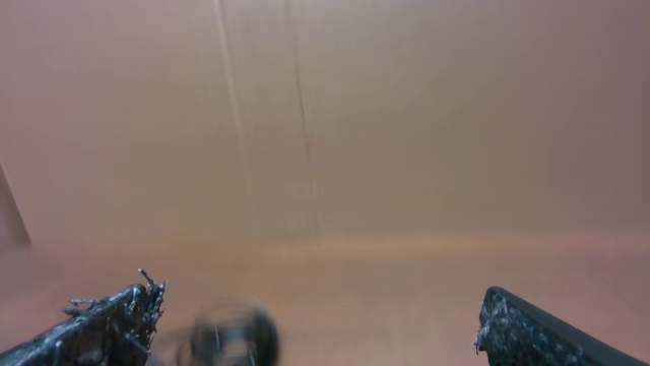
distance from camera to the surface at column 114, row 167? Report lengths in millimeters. Around 755 mm.
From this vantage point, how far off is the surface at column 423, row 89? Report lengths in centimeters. I'd estimate 57 cm.
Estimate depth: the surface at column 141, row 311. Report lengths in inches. Close to 3 in.
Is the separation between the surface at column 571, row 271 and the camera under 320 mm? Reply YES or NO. NO
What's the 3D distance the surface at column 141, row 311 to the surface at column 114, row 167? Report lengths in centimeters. It's about 80 cm.
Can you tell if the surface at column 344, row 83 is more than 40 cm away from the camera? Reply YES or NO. YES
